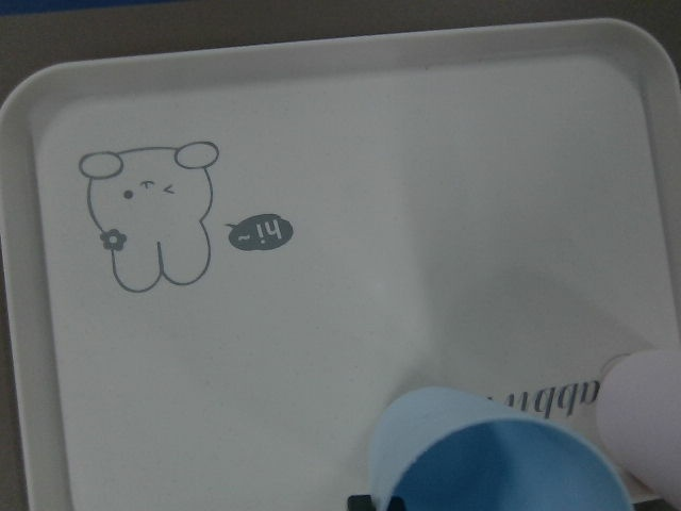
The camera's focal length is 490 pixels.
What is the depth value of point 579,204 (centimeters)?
Its depth is about 23.7 cm.
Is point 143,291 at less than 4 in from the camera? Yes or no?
No.
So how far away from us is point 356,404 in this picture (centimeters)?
Looks like 22.2 cm.
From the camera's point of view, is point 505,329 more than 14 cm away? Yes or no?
Yes.
